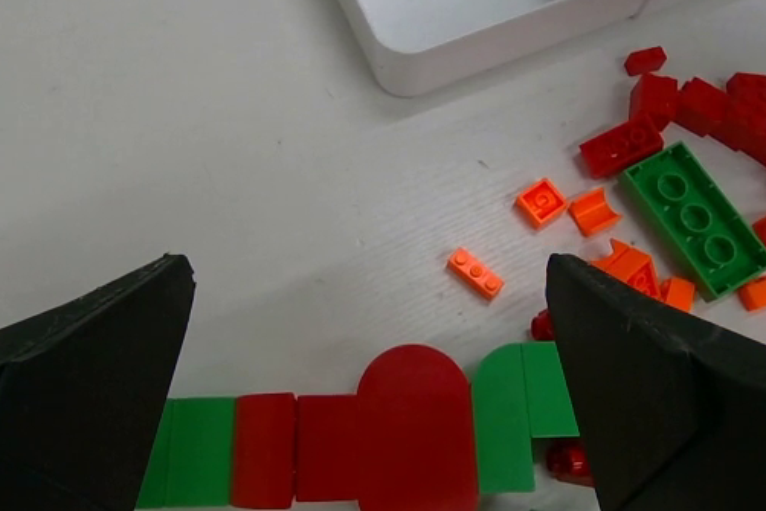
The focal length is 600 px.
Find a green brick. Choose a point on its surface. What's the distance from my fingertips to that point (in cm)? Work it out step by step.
Where the fingertips would meet: pixel (363, 267), depth ≈ 14.9 cm
Green brick: pixel (669, 185), depth ≈ 26.0 cm
Forward = object depth - fingertip depth = 26.0 - 14.9 = 11.1 cm
Right of the fingertips ≈ 12.9 cm
Down from the fingertips ≈ -2.4 cm
Straight-line distance = √(forward² + right² + down²) = √(11.1² + 12.9² + (-2.4)²) = 17.2 cm
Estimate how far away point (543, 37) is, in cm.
27.8
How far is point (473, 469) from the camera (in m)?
0.190
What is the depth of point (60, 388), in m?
0.093
